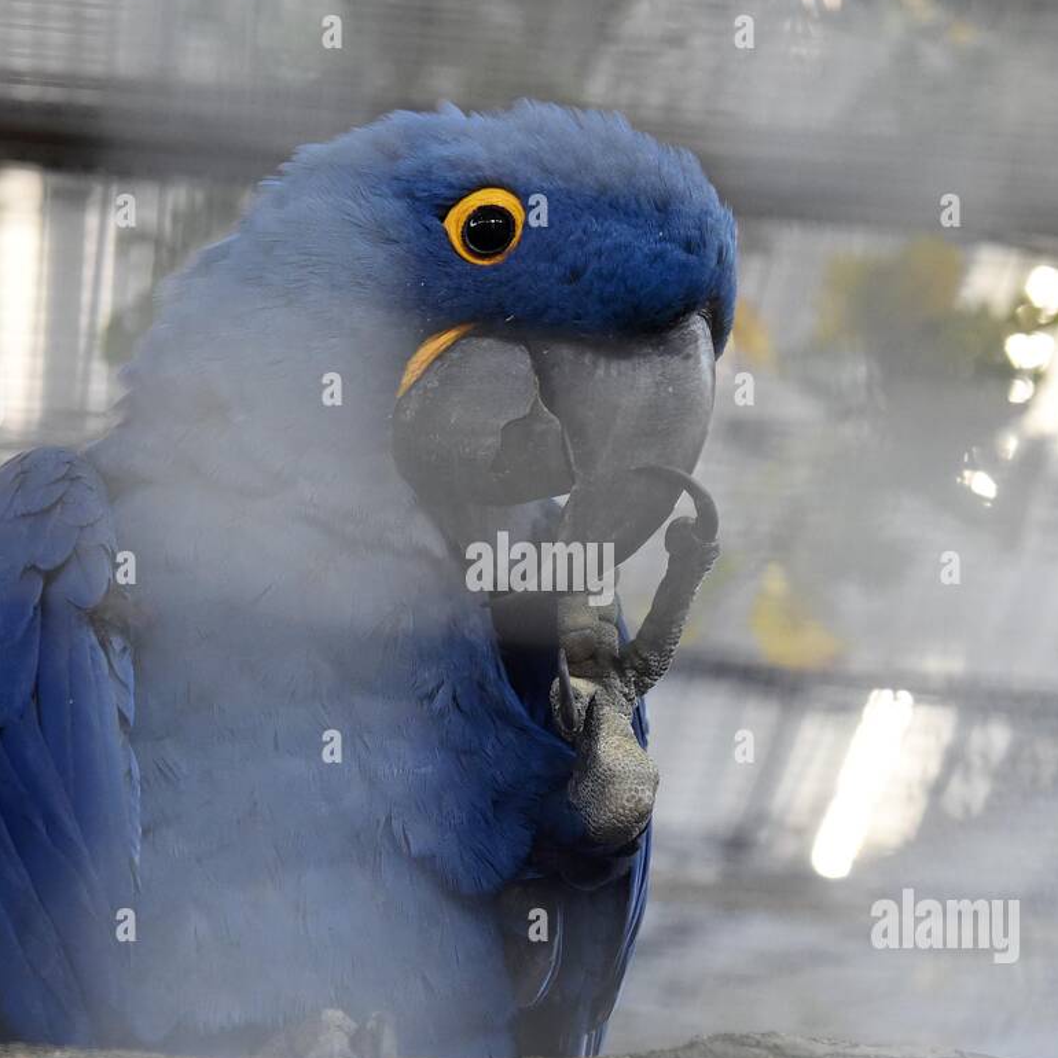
(1) Tell me the distance from the viewpoint to the perched bird.
Solution: ~55.1 cm
(2) Teleop here, how wide is the perched bird so I can set the jaws?
Solution: ~20.8 cm
